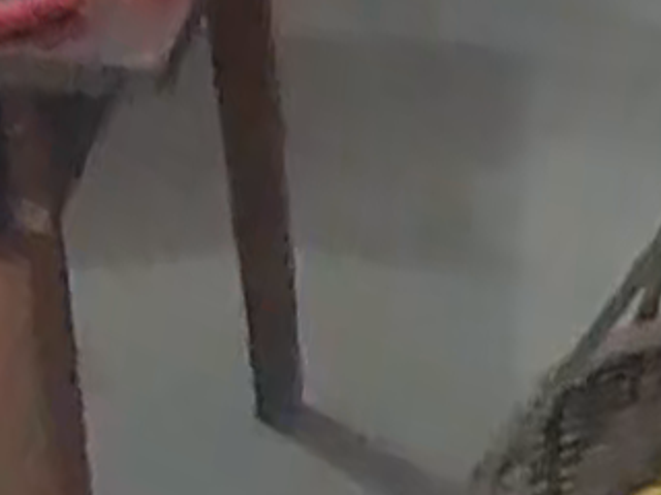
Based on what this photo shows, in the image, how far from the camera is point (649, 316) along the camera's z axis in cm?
95.9

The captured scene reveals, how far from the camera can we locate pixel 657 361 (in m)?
0.999

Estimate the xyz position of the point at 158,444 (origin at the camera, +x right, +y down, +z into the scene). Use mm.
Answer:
(-135, 154, 1243)

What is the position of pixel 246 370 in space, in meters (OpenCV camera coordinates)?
(-0.068, 0.099, 1.278)

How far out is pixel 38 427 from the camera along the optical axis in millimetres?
624

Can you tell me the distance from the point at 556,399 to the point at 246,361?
33.5 cm

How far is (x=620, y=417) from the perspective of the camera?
1027 mm

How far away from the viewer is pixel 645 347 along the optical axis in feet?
3.217

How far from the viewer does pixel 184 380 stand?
1248 millimetres

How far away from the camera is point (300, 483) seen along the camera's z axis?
1.267m

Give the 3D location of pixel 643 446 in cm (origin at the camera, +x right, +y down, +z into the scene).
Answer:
(20.3, 12.9, 104.6)

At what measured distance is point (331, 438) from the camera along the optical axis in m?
1.289

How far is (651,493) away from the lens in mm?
1035

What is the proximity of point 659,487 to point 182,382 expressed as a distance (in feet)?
1.282
